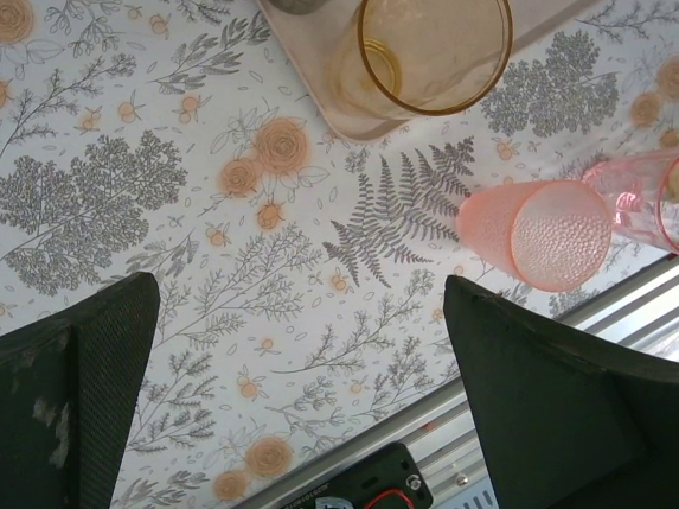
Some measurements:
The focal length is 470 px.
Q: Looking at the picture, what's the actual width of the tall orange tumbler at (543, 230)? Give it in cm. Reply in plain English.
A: Edge to edge, the tall orange tumbler at (543, 230) spans 7.1 cm.
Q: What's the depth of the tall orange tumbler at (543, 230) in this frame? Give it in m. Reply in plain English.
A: The tall orange tumbler at (543, 230) has a depth from the camera of 0.313 m.
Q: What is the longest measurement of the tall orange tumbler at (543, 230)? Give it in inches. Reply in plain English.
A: Physically, the tall orange tumbler at (543, 230) is about 4.2 in in length.
